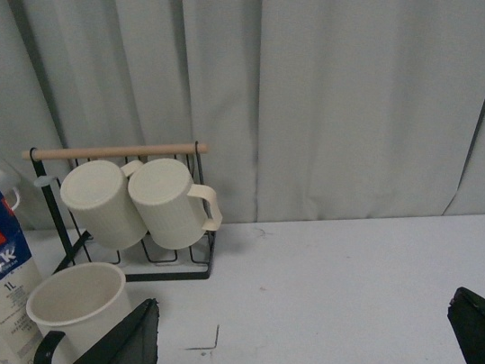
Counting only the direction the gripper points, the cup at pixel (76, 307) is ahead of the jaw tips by 229 mm.
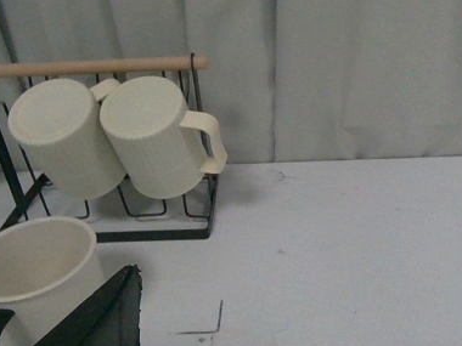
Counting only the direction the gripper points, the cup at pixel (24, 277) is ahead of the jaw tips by 225 mm.
